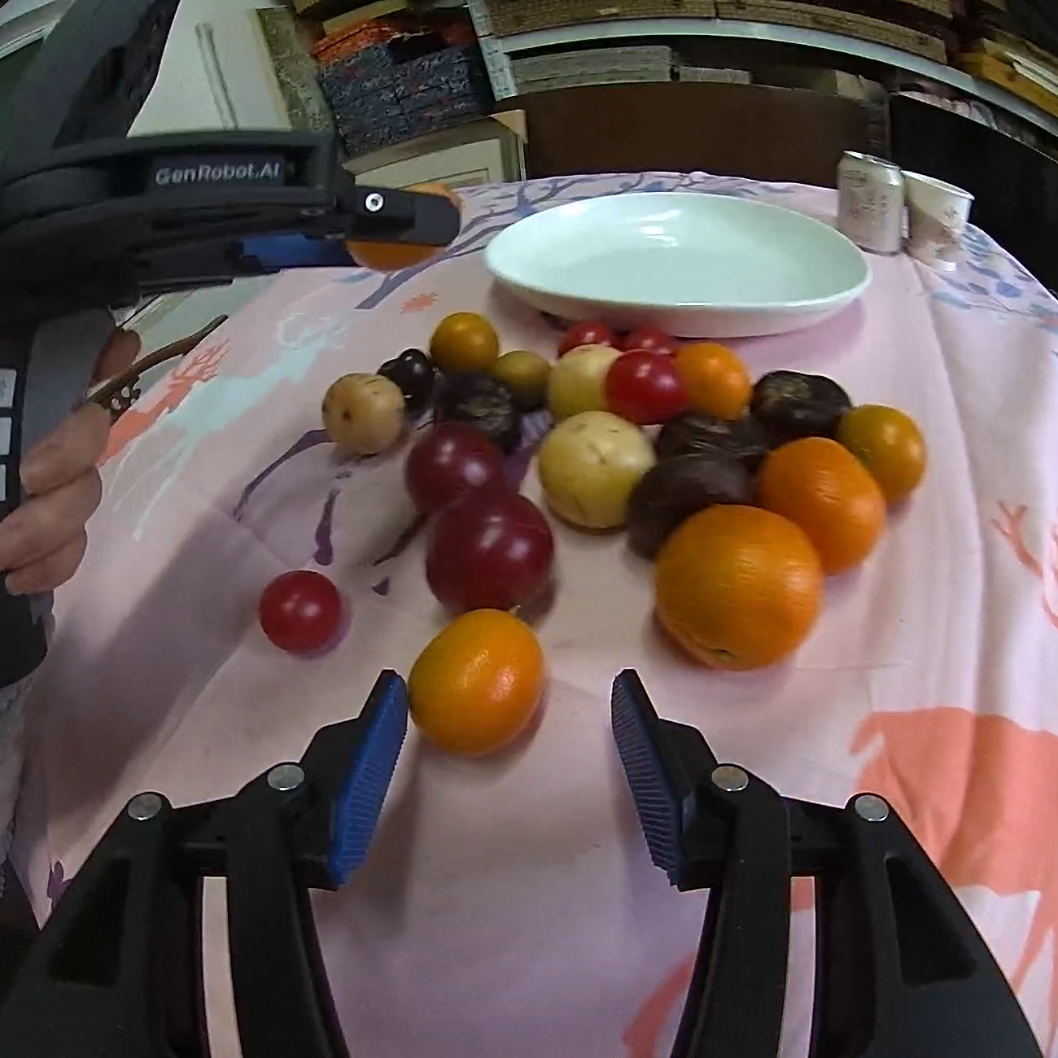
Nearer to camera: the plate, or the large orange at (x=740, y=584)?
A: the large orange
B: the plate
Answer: A
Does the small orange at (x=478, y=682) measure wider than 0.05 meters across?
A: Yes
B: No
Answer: B
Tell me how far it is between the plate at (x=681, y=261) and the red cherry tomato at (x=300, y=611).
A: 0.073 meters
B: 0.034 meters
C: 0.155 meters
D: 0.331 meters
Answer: D
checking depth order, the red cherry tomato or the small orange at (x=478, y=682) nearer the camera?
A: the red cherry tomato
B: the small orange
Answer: B
